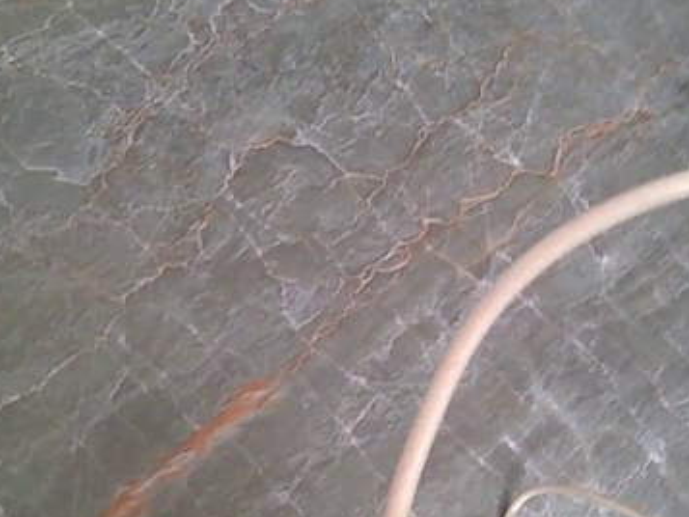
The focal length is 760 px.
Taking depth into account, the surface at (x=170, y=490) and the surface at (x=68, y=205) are 61 mm apart.
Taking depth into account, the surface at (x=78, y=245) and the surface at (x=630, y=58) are 136 mm apart.
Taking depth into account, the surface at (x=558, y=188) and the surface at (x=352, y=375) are 66 mm apart.
